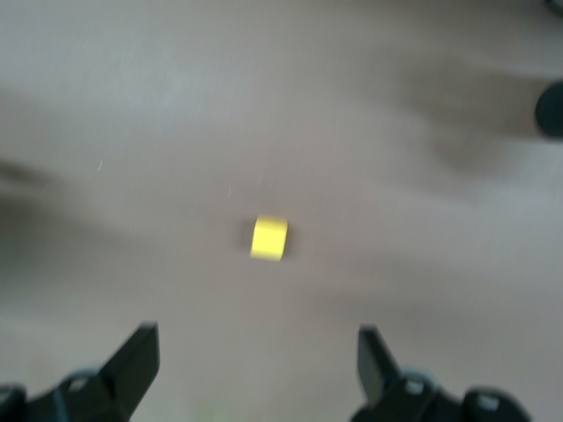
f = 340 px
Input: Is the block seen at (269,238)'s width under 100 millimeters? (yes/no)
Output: Yes
